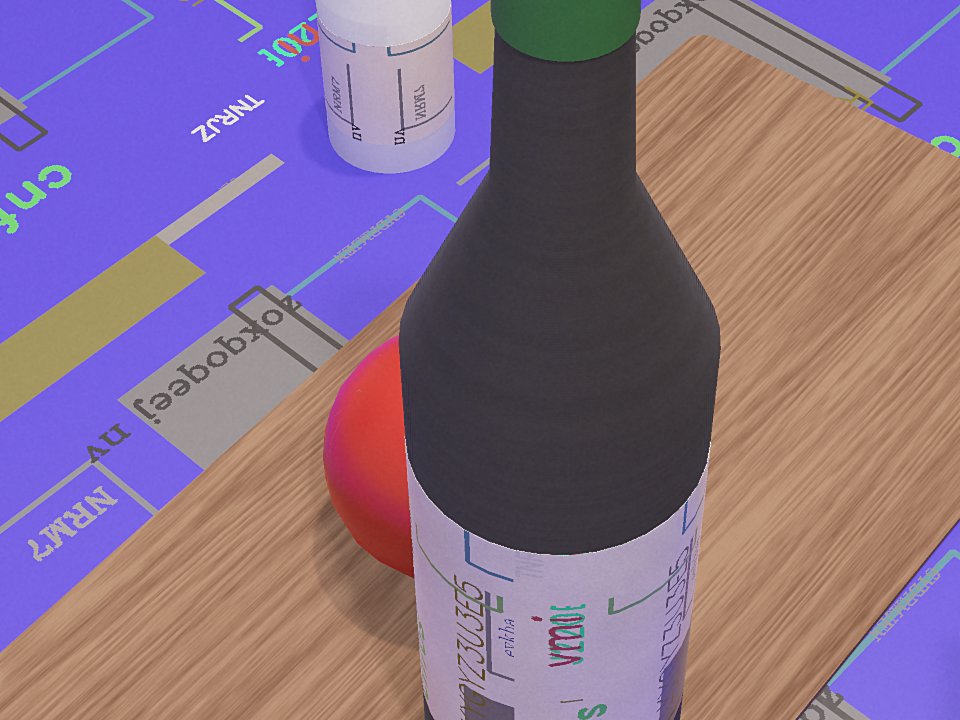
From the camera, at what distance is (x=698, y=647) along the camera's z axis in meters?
0.652

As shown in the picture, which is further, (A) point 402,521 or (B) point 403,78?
(B) point 403,78

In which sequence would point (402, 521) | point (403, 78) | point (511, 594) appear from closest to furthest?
point (511, 594) < point (402, 521) < point (403, 78)

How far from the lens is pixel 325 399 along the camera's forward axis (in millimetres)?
720

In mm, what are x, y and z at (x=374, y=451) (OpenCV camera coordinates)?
(-32, 27, 622)

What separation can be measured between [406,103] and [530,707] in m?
0.294

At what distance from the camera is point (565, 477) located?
0.470 metres

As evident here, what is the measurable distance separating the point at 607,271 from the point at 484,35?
0.417 m

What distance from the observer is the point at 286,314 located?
75.0 centimetres

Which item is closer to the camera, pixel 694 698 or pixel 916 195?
pixel 694 698

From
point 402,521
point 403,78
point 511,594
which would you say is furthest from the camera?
point 403,78

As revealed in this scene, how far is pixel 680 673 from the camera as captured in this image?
575 mm

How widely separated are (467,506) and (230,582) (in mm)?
200

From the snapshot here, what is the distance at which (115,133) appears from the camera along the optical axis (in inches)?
32.02

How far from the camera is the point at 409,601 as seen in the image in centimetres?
66.5

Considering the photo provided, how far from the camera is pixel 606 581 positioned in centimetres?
50.4

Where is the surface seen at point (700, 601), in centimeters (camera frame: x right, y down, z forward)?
(7.0, 7.7, 66.3)

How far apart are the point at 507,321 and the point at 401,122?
33.5cm

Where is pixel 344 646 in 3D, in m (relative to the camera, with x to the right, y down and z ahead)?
(-0.043, 0.090, 0.654)

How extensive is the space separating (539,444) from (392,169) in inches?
13.64

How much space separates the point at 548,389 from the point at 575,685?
112 millimetres

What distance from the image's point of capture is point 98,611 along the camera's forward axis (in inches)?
26.15

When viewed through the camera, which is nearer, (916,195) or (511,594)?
(511,594)
